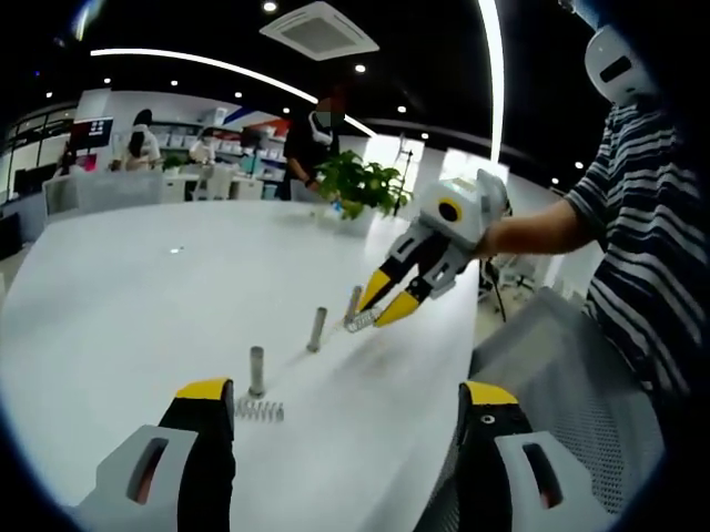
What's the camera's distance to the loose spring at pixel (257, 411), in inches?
6.9in
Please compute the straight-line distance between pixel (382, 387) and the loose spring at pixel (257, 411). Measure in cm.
13.8cm
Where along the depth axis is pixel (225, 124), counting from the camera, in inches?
149.6in
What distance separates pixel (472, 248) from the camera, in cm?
23.0cm
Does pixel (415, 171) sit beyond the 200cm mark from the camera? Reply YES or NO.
YES
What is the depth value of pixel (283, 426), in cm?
16.9cm
